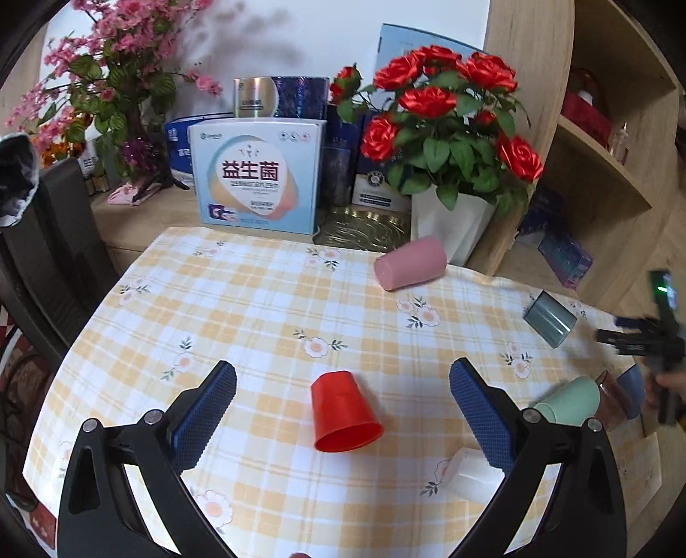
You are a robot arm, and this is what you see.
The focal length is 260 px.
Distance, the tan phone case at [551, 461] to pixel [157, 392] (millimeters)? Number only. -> not in view
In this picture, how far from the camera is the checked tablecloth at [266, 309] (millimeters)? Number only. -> 354
